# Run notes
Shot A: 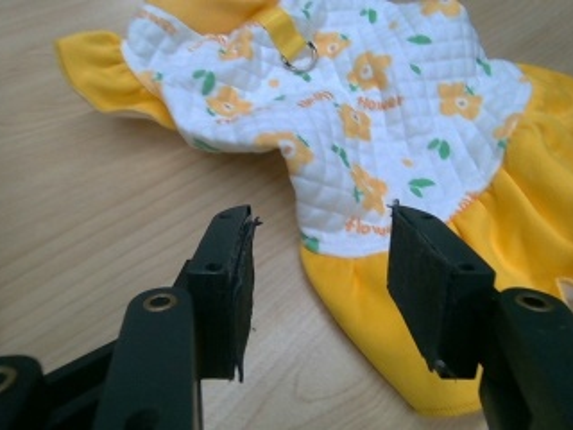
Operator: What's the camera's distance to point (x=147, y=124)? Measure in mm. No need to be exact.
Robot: 238mm
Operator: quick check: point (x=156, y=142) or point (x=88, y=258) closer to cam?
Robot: Point (x=88, y=258)
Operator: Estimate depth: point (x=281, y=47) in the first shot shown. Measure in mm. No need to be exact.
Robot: 251mm
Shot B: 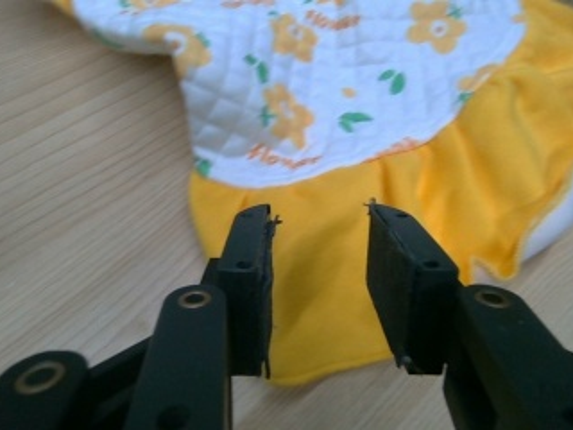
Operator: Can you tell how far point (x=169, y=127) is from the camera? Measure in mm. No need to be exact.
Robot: 175mm
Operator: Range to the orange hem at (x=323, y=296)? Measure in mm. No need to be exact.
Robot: 138mm
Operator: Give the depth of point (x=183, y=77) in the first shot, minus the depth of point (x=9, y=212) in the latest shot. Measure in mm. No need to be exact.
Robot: 67mm
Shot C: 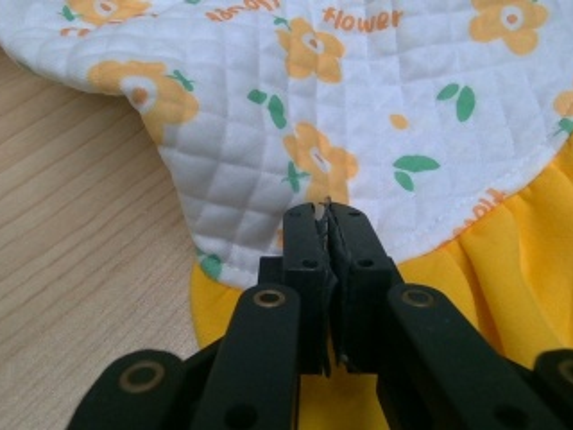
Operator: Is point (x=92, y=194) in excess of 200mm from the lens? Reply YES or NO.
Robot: NO
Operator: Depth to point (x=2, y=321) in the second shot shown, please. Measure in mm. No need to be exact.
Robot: 130mm
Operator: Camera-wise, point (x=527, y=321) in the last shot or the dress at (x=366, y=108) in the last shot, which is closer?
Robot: Point (x=527, y=321) in the last shot
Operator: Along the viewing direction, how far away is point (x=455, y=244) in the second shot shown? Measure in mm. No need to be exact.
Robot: 152mm
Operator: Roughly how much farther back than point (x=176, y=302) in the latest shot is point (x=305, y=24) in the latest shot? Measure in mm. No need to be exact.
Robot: 25mm
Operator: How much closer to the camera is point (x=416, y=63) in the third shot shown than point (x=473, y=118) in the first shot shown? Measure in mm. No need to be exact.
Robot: 90mm
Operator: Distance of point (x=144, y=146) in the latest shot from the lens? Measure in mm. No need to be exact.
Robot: 131mm
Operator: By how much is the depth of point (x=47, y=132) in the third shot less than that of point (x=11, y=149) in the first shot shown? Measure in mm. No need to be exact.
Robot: 90mm
